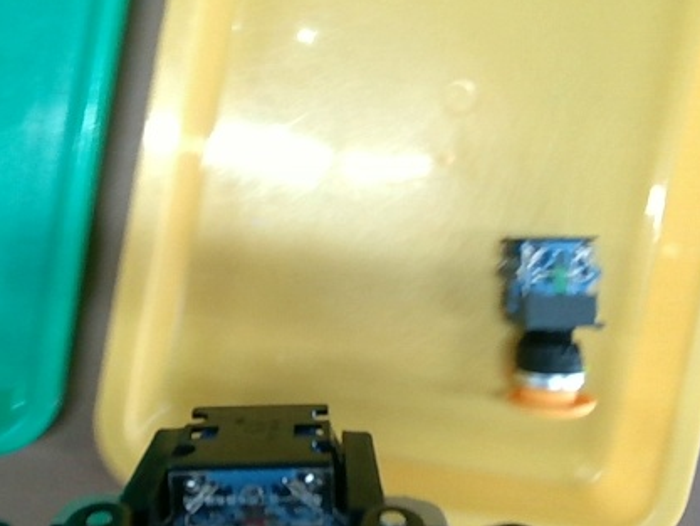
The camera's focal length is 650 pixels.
Q: Estimate the distance that separates the surface at (x=47, y=305) and the button seen at (x=257, y=510).
A: 17.6cm
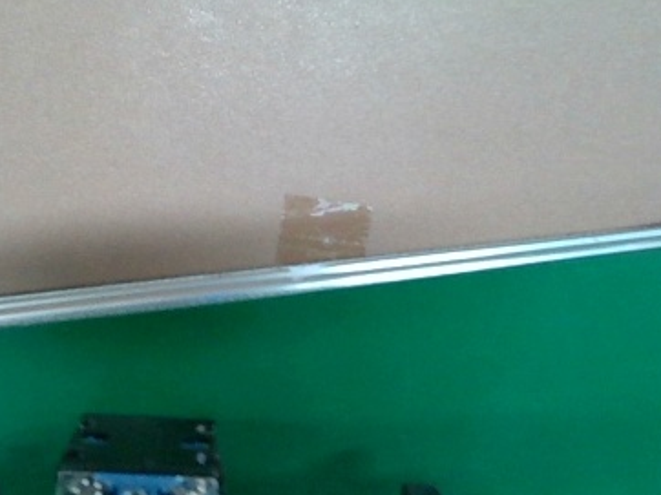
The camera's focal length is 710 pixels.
Q: Estimate the distance that separates the surface at (x=106, y=388) and the surface at (x=462, y=304).
A: 8.6cm
